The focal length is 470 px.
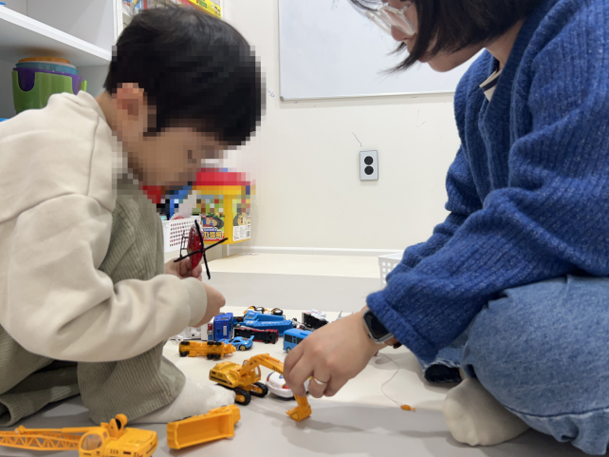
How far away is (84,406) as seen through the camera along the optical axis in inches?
24.5

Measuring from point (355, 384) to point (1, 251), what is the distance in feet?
1.58

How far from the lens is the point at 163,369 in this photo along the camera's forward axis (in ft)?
1.96

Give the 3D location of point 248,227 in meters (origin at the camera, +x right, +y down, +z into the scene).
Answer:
(-0.24, 0.00, 2.03)

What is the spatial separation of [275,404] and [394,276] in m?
0.23

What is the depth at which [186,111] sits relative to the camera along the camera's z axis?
0.50m

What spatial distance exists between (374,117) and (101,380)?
161cm

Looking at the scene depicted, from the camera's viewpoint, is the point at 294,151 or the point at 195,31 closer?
the point at 195,31

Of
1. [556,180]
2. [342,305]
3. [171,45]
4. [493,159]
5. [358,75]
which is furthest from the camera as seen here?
[358,75]

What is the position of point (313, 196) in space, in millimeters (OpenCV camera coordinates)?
(39, -138, 2005)

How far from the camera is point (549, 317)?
0.41 m

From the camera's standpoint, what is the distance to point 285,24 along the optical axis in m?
1.96

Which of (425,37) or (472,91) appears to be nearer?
(425,37)

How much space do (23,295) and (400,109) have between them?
1727 mm

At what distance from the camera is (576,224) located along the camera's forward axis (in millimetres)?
414

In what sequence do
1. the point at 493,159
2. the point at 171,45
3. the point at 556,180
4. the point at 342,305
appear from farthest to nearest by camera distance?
1. the point at 342,305
2. the point at 493,159
3. the point at 171,45
4. the point at 556,180

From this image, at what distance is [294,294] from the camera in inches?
50.2

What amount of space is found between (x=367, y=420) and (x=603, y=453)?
0.25 meters

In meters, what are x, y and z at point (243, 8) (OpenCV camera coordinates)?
(-0.26, -0.95, 2.03)

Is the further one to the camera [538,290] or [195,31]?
[195,31]

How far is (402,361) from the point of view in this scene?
0.78 metres

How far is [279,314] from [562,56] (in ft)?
2.37

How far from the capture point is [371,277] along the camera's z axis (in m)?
1.51
